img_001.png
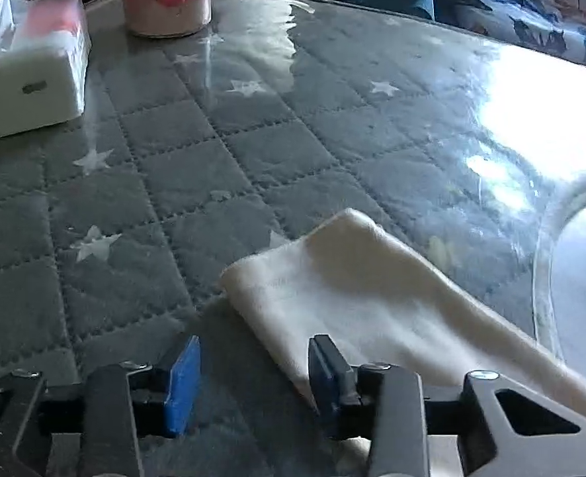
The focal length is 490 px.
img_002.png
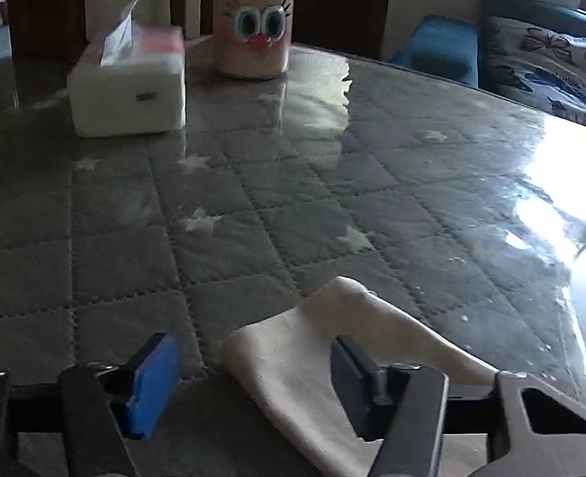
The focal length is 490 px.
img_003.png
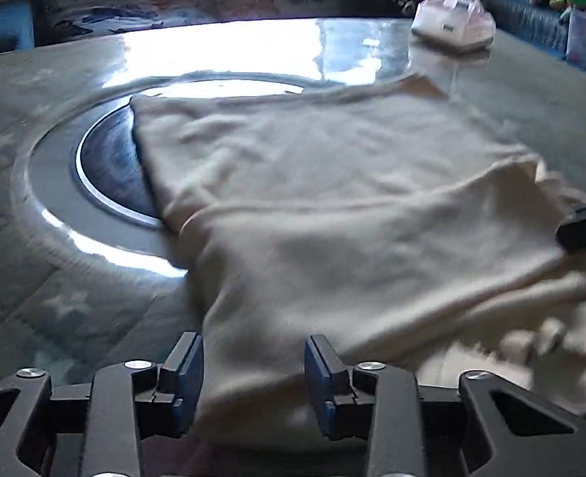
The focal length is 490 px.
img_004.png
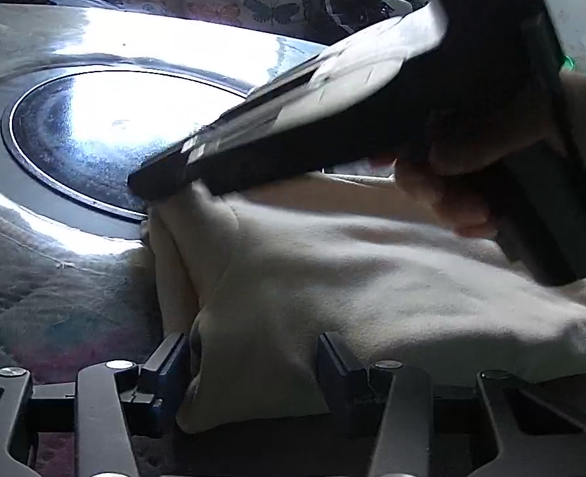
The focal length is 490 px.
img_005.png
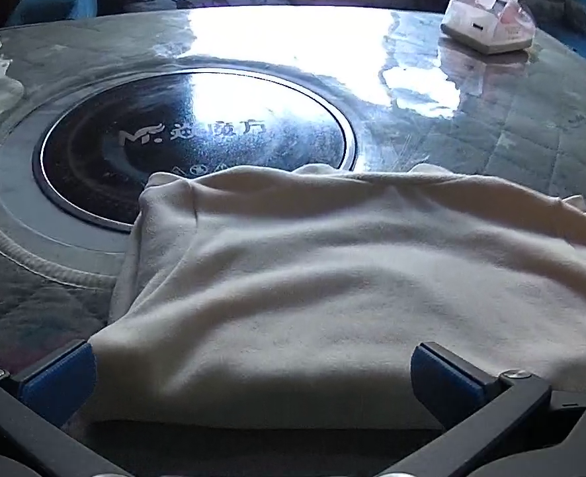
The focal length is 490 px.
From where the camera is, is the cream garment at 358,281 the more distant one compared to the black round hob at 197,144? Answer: no
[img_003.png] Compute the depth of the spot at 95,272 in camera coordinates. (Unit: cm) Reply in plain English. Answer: The spot at 95,272 appears at a camera distance of 22.9 cm.
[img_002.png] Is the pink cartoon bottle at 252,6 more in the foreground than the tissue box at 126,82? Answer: no
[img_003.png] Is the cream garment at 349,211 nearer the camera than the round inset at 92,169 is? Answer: yes
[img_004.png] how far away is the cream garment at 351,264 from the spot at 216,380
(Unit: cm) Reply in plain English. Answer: Straight-line distance, the spot at 216,380 to the cream garment at 351,264: 8.6 cm.
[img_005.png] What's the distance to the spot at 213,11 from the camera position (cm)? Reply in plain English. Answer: Along the camera's viewing axis, the spot at 213,11 is 59.3 cm out.
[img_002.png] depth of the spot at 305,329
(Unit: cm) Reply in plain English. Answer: The estimated depth of the spot at 305,329 from the camera is 20.3 cm.
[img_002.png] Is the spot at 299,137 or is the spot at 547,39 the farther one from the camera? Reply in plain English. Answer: Ranking the spot at 299,137 and the spot at 547,39 by depth, the farther comes out as the spot at 547,39.
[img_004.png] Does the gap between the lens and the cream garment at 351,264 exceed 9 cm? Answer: yes
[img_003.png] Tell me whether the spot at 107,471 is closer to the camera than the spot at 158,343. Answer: yes
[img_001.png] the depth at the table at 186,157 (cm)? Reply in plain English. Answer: From the look of it, the table at 186,157 is 26.9 cm from the camera.
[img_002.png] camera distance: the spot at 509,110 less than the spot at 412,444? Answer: no
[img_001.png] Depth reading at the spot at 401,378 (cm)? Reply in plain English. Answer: The photo places the spot at 401,378 at a depth of 10.1 cm.
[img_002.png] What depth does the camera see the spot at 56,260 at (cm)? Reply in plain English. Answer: From where the picture was taken, the spot at 56,260 is about 23.4 cm away.
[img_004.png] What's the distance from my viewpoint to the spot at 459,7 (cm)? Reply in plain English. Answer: The camera is separated from the spot at 459,7 by 12.3 cm.
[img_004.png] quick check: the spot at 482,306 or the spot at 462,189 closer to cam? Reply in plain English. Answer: Comparing how far the spot at 482,306 and the spot at 462,189 are from the camera, the nearer is the spot at 462,189.
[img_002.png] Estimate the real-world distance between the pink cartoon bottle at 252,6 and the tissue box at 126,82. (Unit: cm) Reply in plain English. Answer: The direct distance between the pink cartoon bottle at 252,6 and the tissue box at 126,82 works out to 17.0 cm.
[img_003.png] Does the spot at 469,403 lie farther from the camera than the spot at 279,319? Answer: no
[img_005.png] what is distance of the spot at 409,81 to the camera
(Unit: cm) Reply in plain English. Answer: The camera is separated from the spot at 409,81 by 45.4 cm.
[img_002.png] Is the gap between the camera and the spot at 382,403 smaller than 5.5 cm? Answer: no
